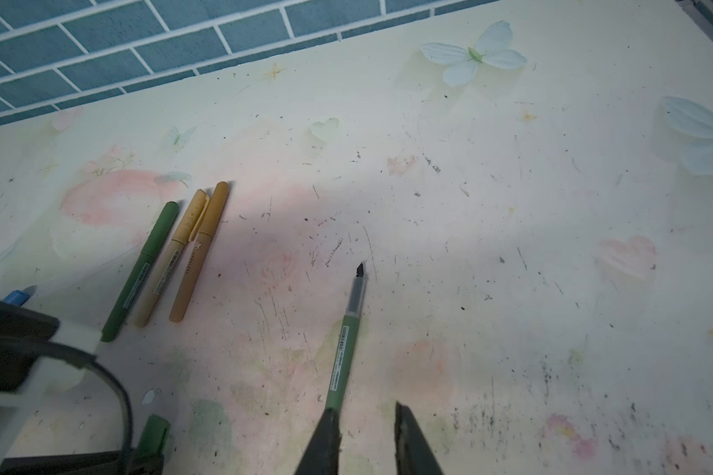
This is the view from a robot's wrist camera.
Would the tan pen at <207, 230> get closer to the centre if the camera's view shifted left?
yes

Turning the photo upside down by spinning it 180 degrees, on which side would the green pen at <159, 233> appear, left or right?
right

